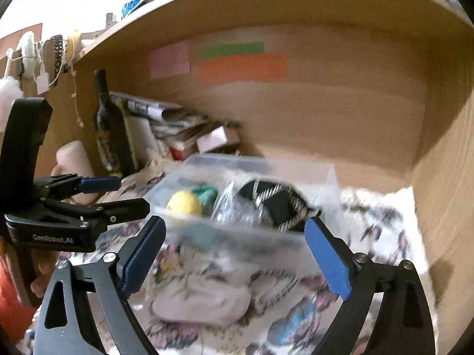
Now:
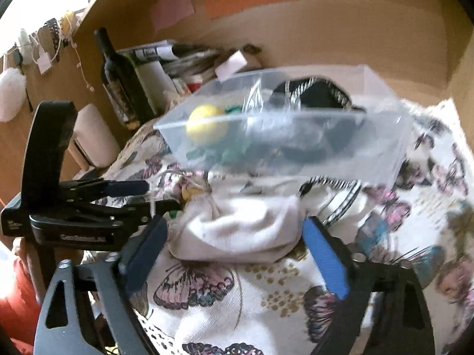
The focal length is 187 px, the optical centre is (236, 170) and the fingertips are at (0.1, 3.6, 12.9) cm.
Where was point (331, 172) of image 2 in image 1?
[277, 263]
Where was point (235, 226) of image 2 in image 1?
[201, 305]
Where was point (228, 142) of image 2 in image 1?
[200, 228]
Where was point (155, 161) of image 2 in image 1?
[134, 223]
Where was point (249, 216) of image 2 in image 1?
[210, 297]
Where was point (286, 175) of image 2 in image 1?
[242, 261]
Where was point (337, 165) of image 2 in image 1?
[283, 257]
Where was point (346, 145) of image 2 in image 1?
[293, 243]
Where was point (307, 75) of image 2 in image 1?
[277, 169]
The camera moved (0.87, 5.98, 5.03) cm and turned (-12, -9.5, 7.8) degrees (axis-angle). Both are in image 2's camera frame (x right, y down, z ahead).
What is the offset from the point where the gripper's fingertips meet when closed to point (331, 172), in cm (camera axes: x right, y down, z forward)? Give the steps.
Same point in image 1: (277, 263)
Lens distortion: too large to triangulate
Depth ≈ 15.7 cm
Right of the camera ≈ 8.8 cm
Down from the camera ≈ 0.2 cm
From the fingertips = (right, down, depth) - fingertips = (8.8, 0.2, 15.7) - (0.1, 3.6, 12.9) = (8.7, -3.4, 2.8) cm
Between the fingers? no
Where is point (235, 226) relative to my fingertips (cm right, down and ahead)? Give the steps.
Same point in image 1: (201, 305)
Lens distortion: too large to triangulate
Depth ≈ 11.3 cm
Right of the camera = (x - centre x) × depth / focal length = (235 - 236) × 11.3 / 187 = -0.1 cm
Down from the camera = (y - centre y) × depth / focal length = (226 - 170) × 11.3 / 187 = 3.4 cm
From the fingertips = (right, down, depth) - fingertips = (-0.1, 3.4, 11.3) - (0.1, 3.6, 12.9) = (-0.2, -0.2, -1.6) cm
Between the fingers? yes
